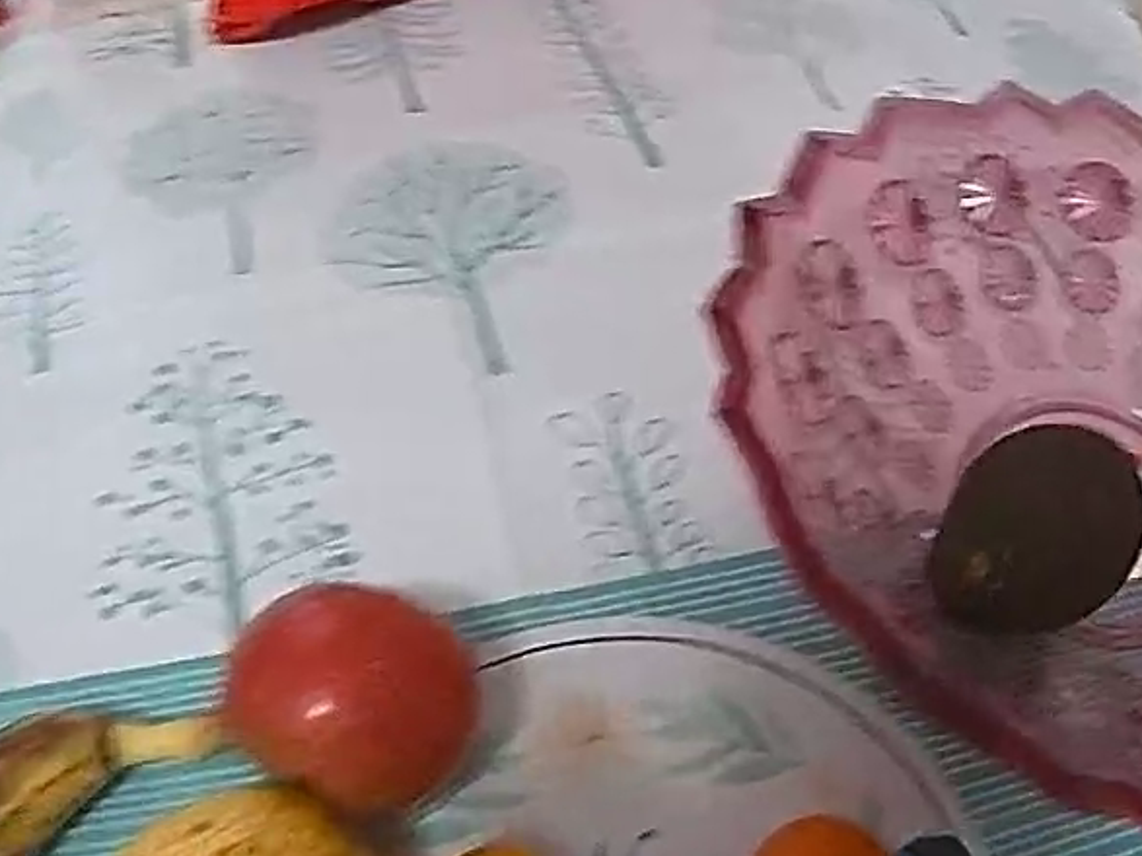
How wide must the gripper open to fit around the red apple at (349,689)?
6.2 cm.
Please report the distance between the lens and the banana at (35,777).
31.5 cm.
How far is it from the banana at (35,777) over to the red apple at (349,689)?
9.9 cm.
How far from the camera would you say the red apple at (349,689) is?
28.5 cm.
